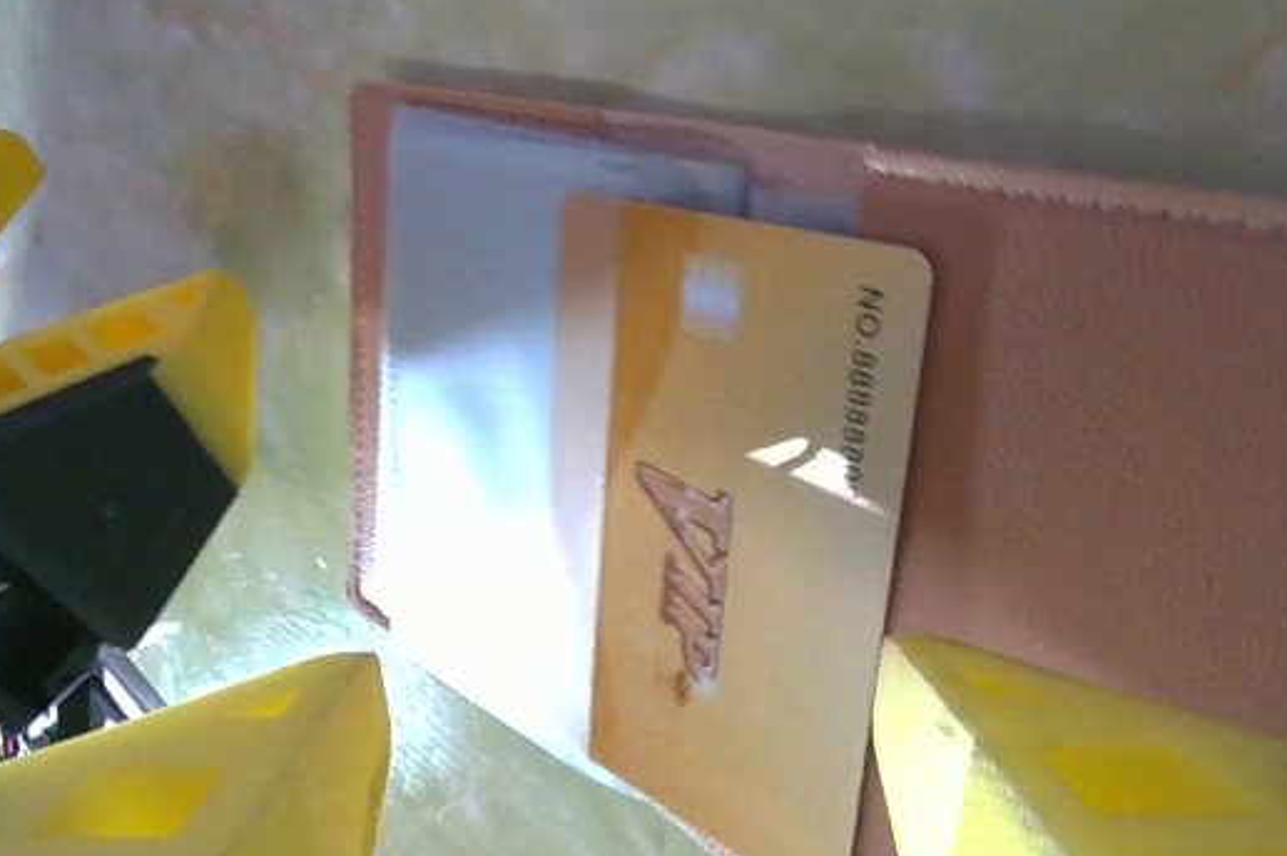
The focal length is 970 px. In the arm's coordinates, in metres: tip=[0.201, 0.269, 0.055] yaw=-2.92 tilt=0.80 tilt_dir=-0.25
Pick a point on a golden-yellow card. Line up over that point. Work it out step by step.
Golden-yellow card: at (767, 339)
Where the gripper would land: (826, 580)
Gap right in the picture ≈ -0.008 m
Gap up in the picture ≈ 0.029 m
Picture right, in the arm's axes = (cos(yaw), sin(yaw)) = (cos(-2.92), sin(-2.92)) = (-0.976, -0.220)
Picture up, in the arm's axes = (-sin(yaw), cos(yaw)) = (0.220, -0.976)
Move = gap right × picture right + gap up × picture up = -0.008 × (-0.976, -0.220) + 0.029 × (0.220, -0.976) = (0.014, -0.027) m
New position = tip + move = (0.201, 0.269) + (0.014, -0.027) = (0.215, 0.242) m
Distance to move = √(0.014² + (-0.027)²) = 0.030 m
Lined up before the move (within 0.02 m)? 0.030 ≥ 0.02, so no
